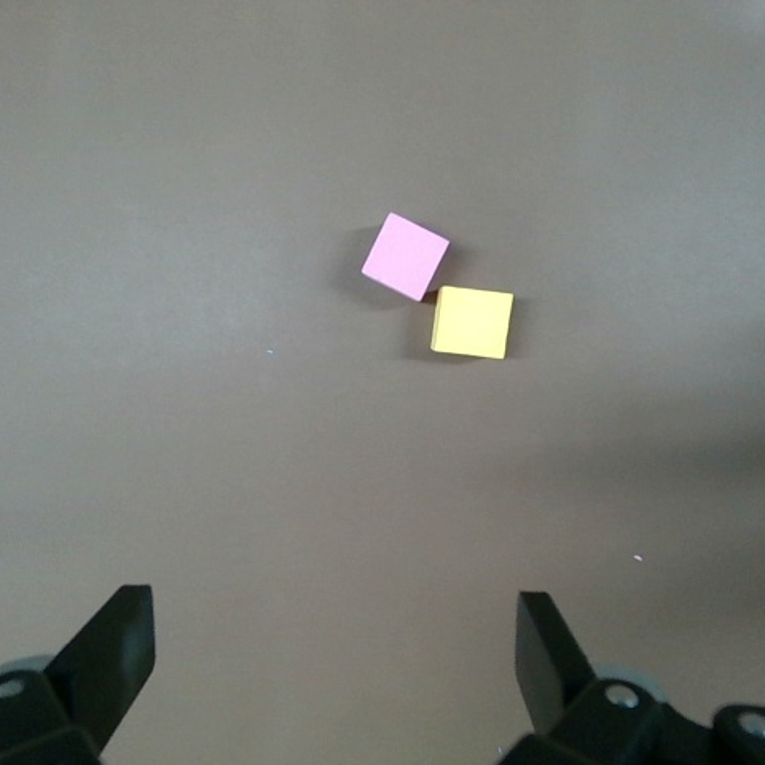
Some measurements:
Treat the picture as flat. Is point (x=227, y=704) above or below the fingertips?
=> Below.
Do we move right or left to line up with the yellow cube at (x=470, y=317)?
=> Right.
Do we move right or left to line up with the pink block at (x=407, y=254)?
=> Right.
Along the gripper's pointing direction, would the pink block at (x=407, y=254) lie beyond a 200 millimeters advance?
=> Yes.
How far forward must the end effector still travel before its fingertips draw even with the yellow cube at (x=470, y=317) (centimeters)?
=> 40.7 centimeters.
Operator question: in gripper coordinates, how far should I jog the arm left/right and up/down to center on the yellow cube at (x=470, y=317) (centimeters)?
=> Right 9.7 centimeters / up 9.2 centimeters.
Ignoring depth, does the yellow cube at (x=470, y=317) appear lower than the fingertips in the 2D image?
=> No.
